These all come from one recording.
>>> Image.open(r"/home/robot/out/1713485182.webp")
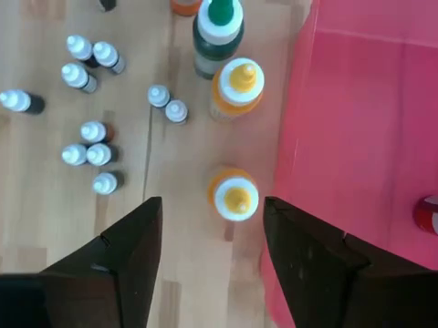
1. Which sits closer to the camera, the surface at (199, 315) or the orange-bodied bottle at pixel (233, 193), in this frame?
the orange-bodied bottle at pixel (233, 193)
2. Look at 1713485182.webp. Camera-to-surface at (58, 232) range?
10.5 inches
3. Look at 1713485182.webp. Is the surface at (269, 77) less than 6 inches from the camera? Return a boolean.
false
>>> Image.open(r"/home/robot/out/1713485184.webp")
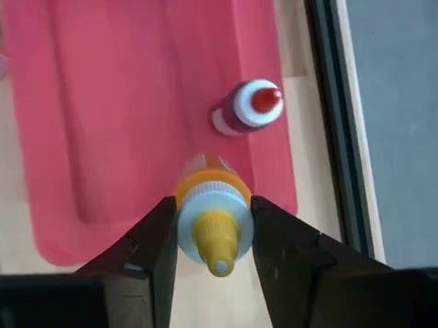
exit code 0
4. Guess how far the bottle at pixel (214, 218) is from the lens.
3.7 inches
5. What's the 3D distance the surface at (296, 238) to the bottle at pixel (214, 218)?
1.1 inches
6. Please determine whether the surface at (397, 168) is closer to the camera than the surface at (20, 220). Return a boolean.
false
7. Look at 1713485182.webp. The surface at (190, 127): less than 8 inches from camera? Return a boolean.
false
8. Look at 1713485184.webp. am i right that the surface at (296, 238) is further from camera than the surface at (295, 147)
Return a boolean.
false
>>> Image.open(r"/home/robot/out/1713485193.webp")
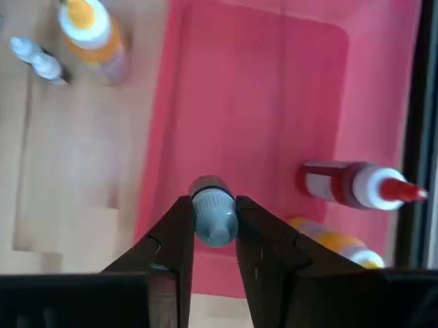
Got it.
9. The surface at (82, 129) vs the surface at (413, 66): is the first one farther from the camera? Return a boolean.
false
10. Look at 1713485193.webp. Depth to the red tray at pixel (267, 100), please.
11.2 inches
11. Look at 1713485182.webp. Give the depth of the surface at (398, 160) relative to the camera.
11.3 inches
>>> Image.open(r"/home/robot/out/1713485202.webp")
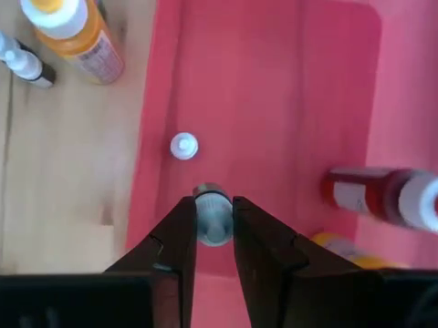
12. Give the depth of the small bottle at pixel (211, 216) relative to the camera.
4.2 inches
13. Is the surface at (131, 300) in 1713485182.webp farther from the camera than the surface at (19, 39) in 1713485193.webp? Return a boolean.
false
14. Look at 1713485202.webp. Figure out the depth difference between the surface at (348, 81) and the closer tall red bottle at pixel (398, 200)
3.3 inches
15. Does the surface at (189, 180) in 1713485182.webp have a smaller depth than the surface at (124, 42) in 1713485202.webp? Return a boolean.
false
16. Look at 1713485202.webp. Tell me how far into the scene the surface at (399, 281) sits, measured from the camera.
1.5 inches
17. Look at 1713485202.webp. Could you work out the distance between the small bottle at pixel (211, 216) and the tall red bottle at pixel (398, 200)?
4.5 inches
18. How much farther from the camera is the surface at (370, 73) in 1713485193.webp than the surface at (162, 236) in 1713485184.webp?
9.1 inches
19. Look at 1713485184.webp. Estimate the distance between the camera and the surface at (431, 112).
50.0 inches
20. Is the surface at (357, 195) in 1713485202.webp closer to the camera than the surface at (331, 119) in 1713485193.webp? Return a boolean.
true
